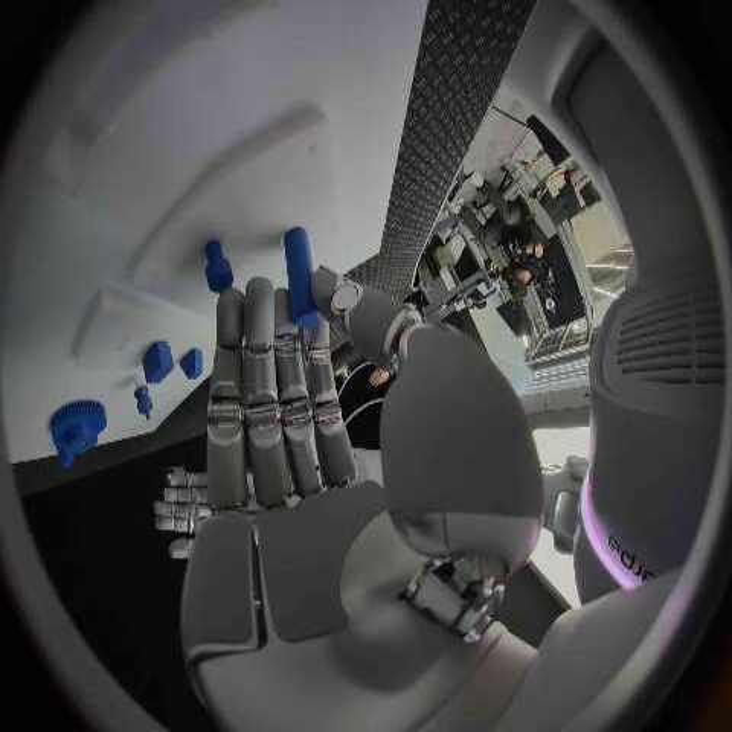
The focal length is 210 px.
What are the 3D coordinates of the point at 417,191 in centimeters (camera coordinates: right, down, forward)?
(5.0, -12.7, 16.0)

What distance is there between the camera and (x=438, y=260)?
1.16 metres

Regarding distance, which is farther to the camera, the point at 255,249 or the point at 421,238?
the point at 421,238

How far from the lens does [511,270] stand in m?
2.18

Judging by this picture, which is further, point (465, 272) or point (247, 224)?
point (465, 272)

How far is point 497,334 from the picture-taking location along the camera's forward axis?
281.4 cm

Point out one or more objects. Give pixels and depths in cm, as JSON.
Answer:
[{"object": "upright blue peg", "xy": [298, 273], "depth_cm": 10.8}]

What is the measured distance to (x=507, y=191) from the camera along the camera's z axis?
5.195 feet

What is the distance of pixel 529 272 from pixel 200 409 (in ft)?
10.31

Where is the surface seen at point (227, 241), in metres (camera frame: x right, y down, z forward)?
(-0.072, -0.052, 0.088)

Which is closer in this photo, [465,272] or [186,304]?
[186,304]

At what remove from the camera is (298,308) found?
0.10 m

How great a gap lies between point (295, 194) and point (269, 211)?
0.051ft

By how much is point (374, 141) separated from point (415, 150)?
0.04 metres

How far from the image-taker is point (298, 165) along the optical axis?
0.256 feet

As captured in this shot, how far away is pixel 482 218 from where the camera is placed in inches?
82.15

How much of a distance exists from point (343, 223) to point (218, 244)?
0.10m

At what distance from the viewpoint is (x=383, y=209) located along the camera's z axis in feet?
0.52
